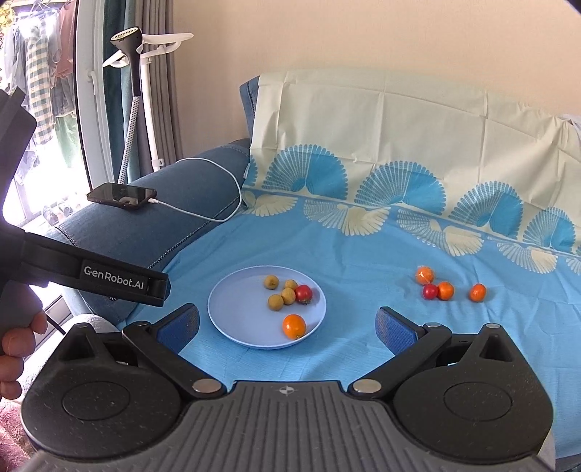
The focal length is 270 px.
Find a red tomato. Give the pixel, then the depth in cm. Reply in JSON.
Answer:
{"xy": [303, 293], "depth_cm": 45.8}

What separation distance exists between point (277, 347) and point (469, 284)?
0.43 metres

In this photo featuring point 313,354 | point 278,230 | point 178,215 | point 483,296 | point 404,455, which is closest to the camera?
point 404,455

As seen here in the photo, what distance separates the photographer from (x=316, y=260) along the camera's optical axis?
22.81 inches

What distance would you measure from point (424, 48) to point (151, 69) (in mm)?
978

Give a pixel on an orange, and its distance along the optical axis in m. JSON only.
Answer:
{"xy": [294, 325], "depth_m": 0.389}

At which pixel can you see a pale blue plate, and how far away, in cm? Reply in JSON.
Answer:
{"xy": [236, 312], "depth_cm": 44.0}

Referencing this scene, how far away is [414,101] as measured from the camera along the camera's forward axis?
0.63 metres

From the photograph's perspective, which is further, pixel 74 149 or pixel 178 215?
pixel 74 149

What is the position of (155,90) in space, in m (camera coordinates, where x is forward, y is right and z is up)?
(0.872, -0.532, 0.612)

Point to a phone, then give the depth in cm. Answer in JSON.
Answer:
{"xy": [122, 196], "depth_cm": 46.6}

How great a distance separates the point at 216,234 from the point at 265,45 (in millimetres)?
714

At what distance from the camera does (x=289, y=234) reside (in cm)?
66.5

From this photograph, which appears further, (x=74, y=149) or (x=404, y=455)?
(x=74, y=149)

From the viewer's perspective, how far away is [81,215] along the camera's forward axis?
15.86 inches

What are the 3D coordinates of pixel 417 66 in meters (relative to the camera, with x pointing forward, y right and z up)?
(0.634, 0.396, 0.542)

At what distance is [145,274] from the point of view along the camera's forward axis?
0.477ft

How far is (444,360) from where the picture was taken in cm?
7.8

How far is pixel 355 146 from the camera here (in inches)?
28.60

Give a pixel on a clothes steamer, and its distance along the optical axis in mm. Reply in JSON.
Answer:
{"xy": [134, 91], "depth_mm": 713}

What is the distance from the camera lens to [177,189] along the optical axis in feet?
1.88

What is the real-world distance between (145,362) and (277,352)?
33.2cm
